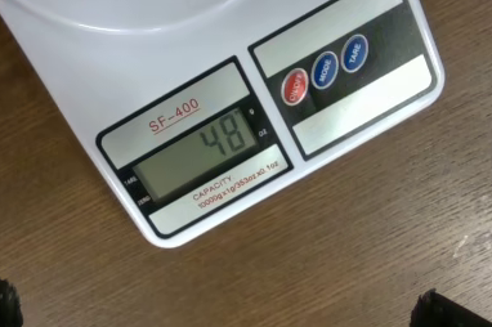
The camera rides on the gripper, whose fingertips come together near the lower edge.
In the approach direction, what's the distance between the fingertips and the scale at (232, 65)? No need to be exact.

10cm forward.

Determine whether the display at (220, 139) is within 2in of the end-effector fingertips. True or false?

False.

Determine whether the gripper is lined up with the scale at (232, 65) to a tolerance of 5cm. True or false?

True.

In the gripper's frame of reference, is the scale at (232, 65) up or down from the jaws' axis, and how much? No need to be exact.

3cm up.

